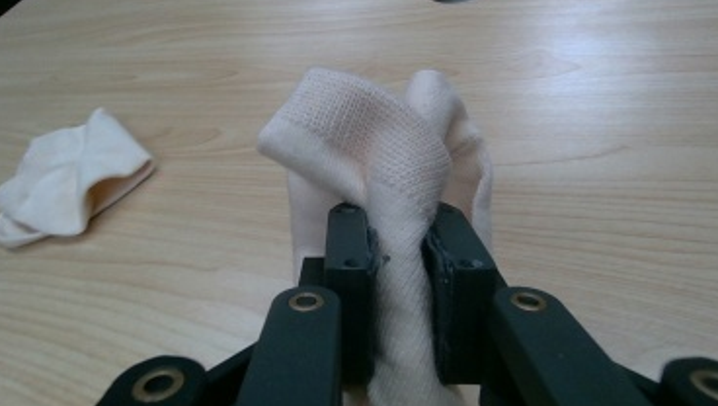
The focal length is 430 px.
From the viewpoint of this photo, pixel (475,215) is 12.3 centimetres away.
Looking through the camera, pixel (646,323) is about 15.4 centimetres away.
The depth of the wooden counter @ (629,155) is 19.9 centimetres.
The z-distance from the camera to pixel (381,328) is 8.4 centimetres.
